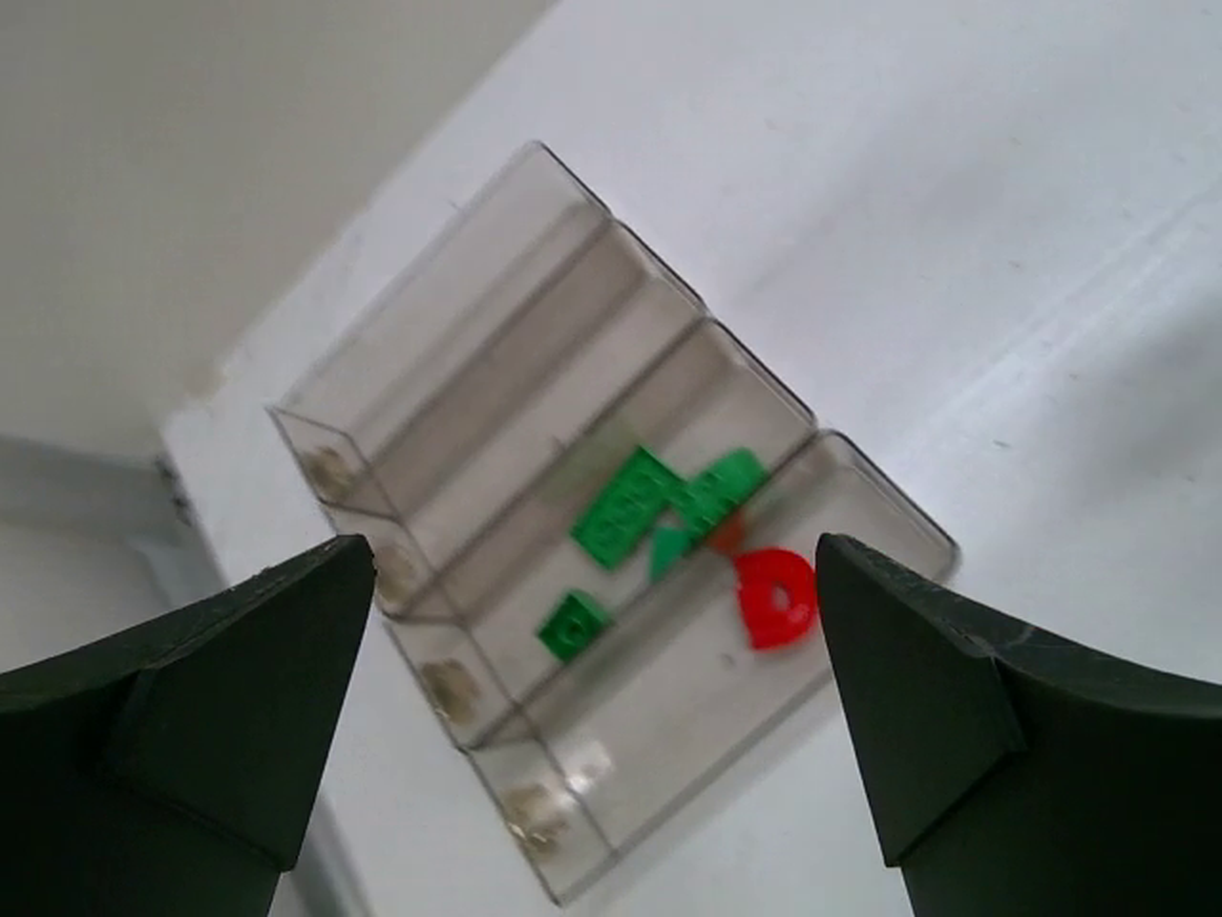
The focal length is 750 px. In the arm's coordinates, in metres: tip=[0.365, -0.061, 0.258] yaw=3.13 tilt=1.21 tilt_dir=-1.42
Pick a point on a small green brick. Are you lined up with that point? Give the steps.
Small green brick: pixel (579, 619)
Spot straight below the gripper: (800, 629)
Offset right in the image ≈ -0.111 m
Offset up in the image ≈ 0.009 m
Image right, in the arm's axes = (cos(yaw), sin(yaw)) = (cos(3.13), sin(3.13)) = (-1.000, 0.012)
Image up, in the arm's axes = (-sin(yaw), cos(yaw)) = (-0.012, -1.000)
Move = offset right * image right + offset up * image up = -0.111 * (-1.000, 0.012) + 0.009 * (-0.012, -1.000) = (0.111, -0.010) m
Target = tip + move = (0.365, -0.061) + (0.111, -0.010) = (0.476, -0.071) m
Distance to move = sqrt(0.111^2 + (-0.010)^2) = 0.111 m
Lined up (within 0.02 m)? 0.111 >= 0.02, so no
